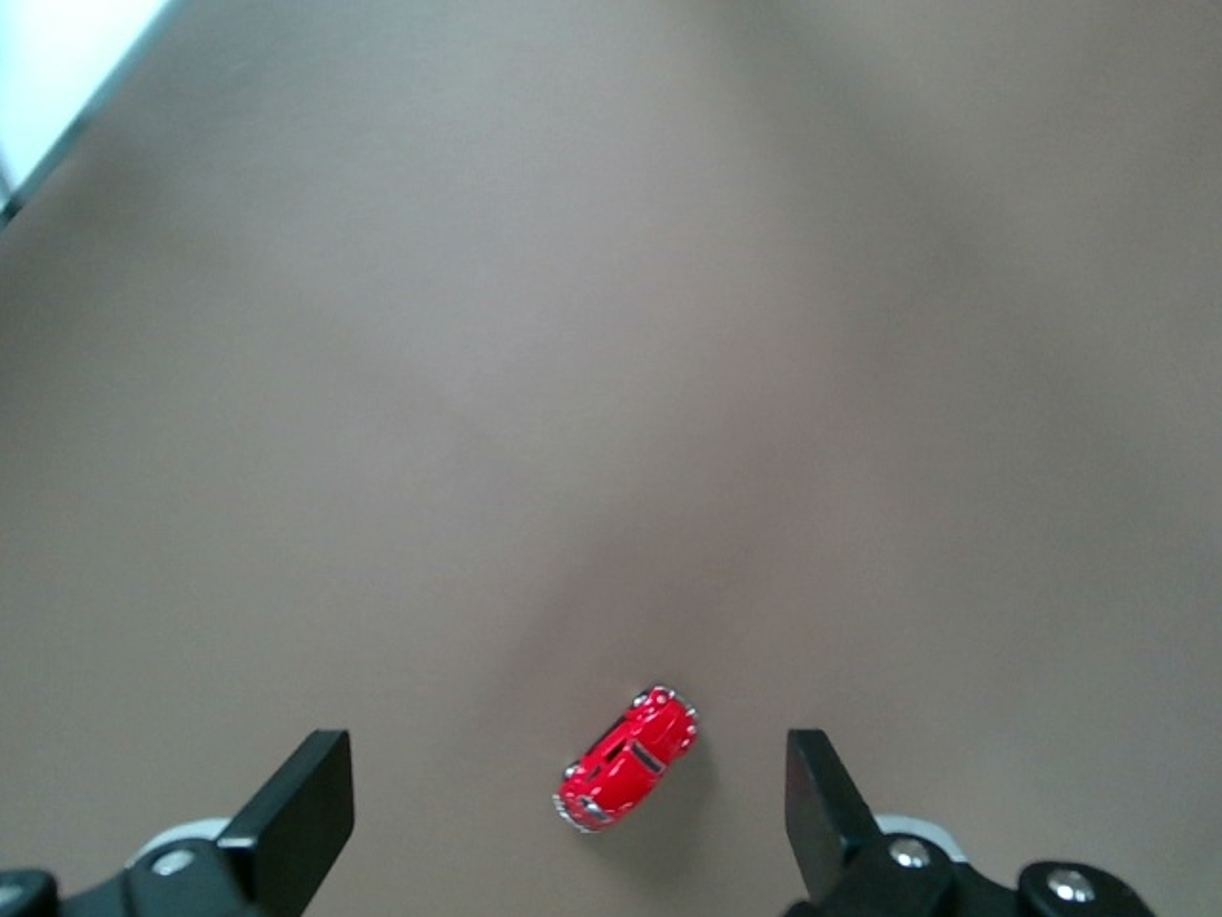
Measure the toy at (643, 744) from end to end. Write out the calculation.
Physical span ≈ 11.0 cm
Edge pixels: (571, 821), (683, 703)
Span in pixels = √((683 - 571)² + (821 - 703)²) = 163 px
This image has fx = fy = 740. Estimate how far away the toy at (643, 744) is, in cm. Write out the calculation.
Depth = focal length · physical span / span in pixels = 740 · 11.0 / 163 = 49.9 cm
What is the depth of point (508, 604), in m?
0.513
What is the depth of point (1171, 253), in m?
0.534
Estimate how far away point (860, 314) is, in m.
0.518
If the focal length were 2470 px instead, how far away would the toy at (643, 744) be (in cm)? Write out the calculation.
Depth = focal length · physical span / span in pixels = 2470 · 11.0 / 163 = 166.7 cm
